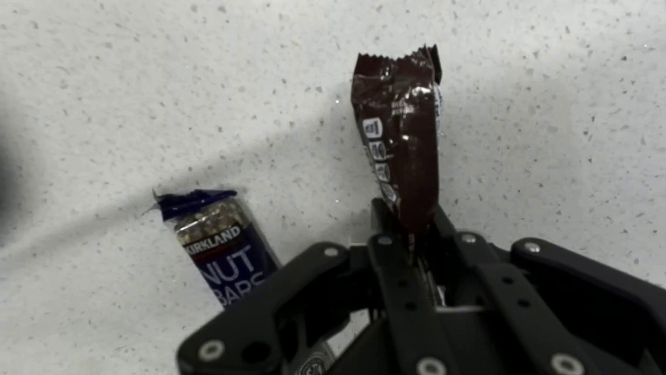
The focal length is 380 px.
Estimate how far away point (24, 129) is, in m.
0.189
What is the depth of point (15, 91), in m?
0.183
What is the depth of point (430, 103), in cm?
12.0
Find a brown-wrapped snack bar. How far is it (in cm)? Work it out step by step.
Position in the image: (396, 98)
Opposite edges: (366, 147), (437, 148)
Size in the image = √((437 - 366)² + (148 - 147)²) = 71 px
Real size ≈ 2.4 cm
Distance from the camera = focal length × real size / size in the image = 380 × 2.4 / 71 = 12.8 cm
